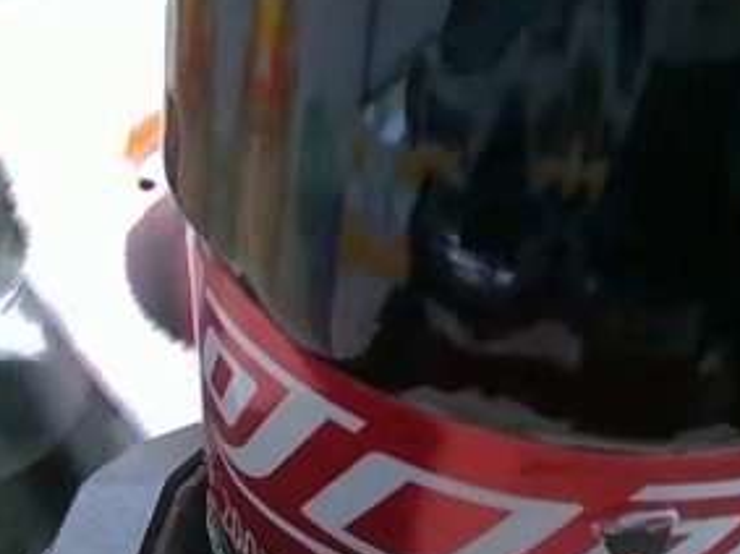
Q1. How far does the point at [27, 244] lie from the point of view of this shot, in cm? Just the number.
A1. 12

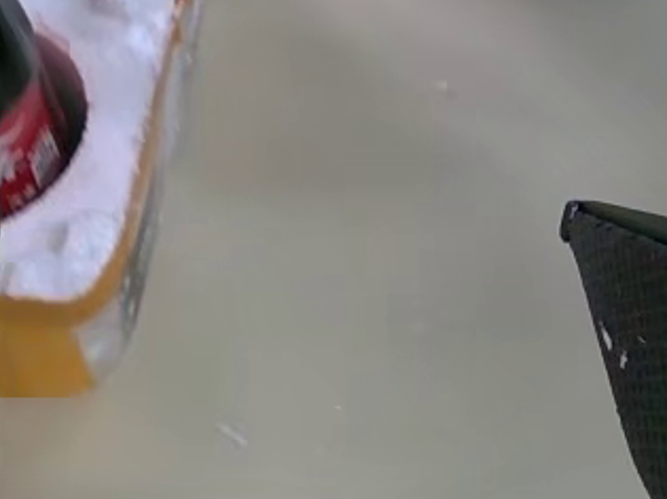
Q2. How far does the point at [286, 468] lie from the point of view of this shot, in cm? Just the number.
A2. 25

